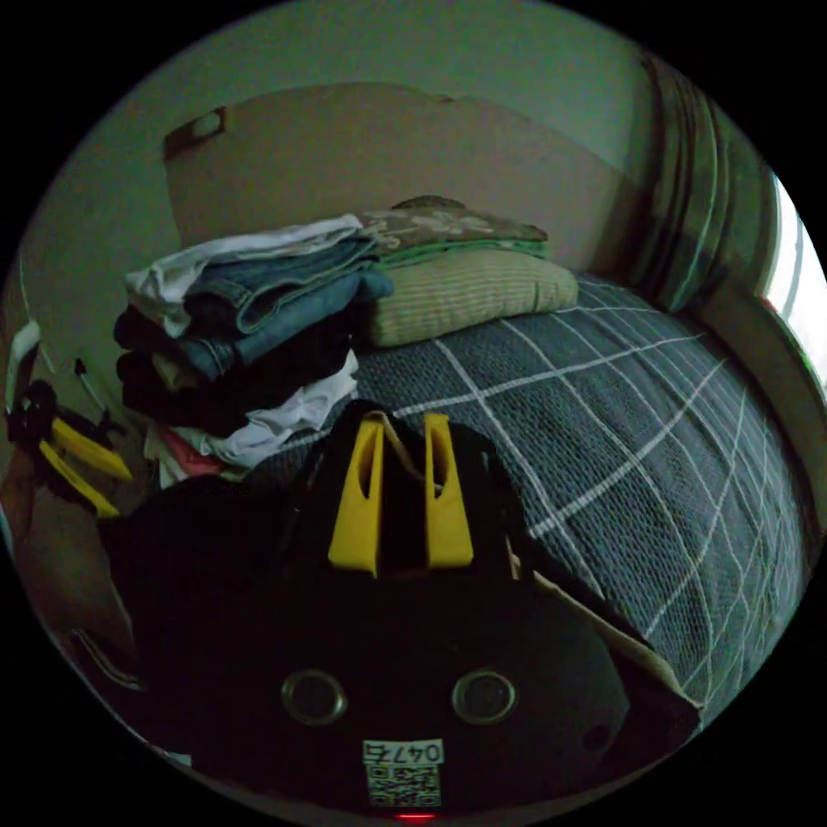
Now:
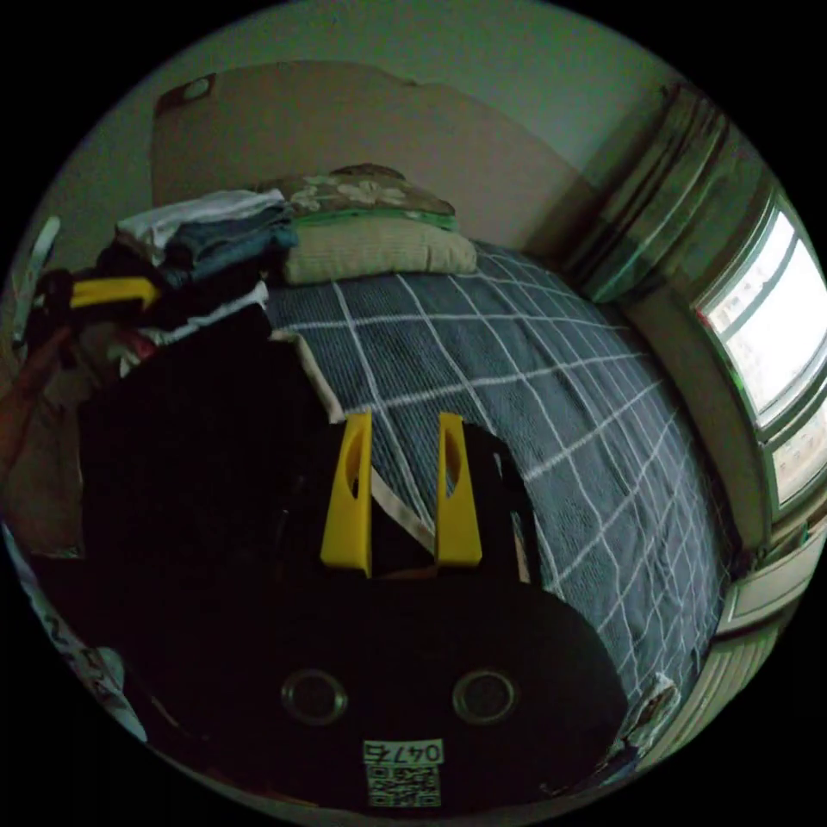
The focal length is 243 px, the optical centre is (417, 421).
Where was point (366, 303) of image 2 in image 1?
[486, 363]
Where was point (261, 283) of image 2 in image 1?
[350, 352]
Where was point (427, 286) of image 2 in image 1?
[540, 330]
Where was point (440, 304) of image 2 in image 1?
[564, 352]
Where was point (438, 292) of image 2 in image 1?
[555, 336]
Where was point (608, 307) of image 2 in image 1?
[683, 315]
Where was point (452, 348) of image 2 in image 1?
[603, 411]
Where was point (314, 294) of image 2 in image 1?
[416, 357]
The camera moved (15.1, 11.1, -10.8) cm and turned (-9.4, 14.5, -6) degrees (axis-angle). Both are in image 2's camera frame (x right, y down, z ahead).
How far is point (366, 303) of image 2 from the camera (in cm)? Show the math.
Match in image 1: (486, 363)
Lens distortion: too large to triangulate
Estimated depth: about 51.7 cm
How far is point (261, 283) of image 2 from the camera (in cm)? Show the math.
Match in image 1: (350, 352)
Lens distortion: too large to triangulate
Estimated depth: about 39.5 cm
